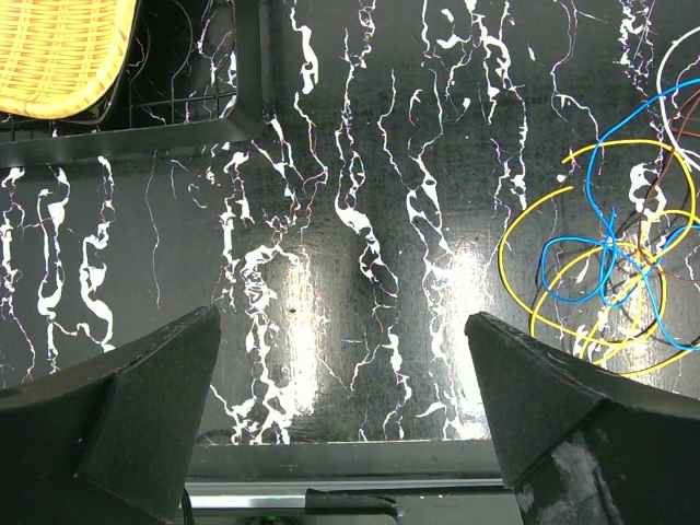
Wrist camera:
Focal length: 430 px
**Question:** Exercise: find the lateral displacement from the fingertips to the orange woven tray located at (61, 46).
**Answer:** For the fingers to line up with the orange woven tray located at (61, 46), the hand should shift 20.5 cm to the left.

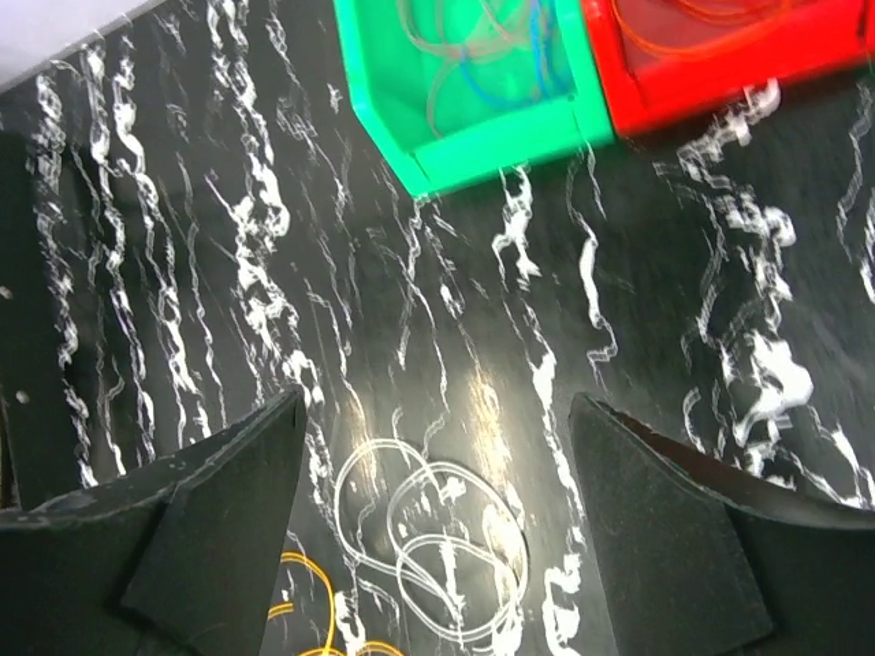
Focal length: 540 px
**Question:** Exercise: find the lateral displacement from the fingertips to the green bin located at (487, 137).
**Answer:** For the fingers to line up with the green bin located at (487, 137), the hand should shift 2.7 cm to the right.

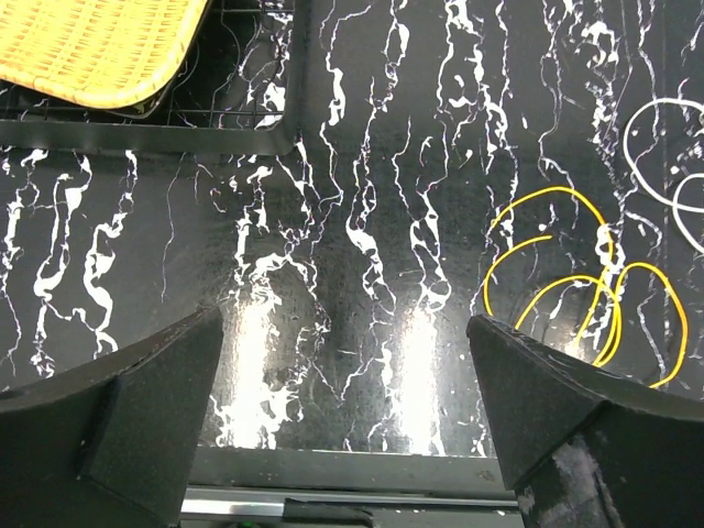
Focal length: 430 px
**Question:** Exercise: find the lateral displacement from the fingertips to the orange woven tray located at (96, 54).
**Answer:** For the fingers to line up with the orange woven tray located at (96, 54), the hand should shift 20.0 cm to the left.

